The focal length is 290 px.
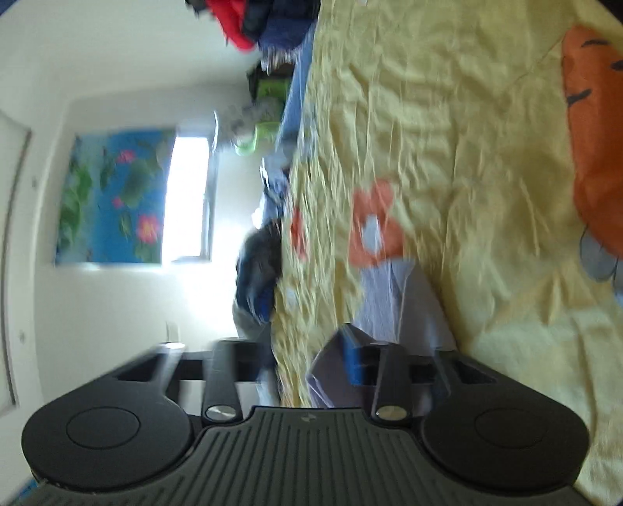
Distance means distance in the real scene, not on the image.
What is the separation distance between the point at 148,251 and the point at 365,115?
225.9cm

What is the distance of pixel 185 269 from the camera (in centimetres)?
214.0

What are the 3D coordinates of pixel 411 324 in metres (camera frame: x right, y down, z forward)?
(0.060, 0.037, 0.159)

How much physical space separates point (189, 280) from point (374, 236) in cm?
214.3

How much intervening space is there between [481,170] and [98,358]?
8.850 ft

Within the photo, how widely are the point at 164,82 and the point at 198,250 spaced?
5.610 feet

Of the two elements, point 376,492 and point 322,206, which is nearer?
point 376,492

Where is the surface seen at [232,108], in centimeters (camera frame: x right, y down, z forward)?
(-58.6, -120.1, 200.9)

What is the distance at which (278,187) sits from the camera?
2.561 feet

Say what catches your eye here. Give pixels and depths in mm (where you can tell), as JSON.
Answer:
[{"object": "bright window", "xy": [191, 199]}, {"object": "flowered hanging", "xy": [113, 199], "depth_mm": 2037}, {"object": "yellow sheet", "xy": [447, 116], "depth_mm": 138}]

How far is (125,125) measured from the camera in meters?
2.096

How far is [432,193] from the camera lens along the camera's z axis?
0.162m

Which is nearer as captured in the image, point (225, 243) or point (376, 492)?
point (376, 492)

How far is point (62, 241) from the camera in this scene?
1.896m

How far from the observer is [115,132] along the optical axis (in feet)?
6.792

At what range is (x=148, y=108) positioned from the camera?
2.157 metres

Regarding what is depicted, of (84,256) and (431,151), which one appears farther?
(84,256)

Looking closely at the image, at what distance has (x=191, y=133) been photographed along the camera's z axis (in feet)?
7.341
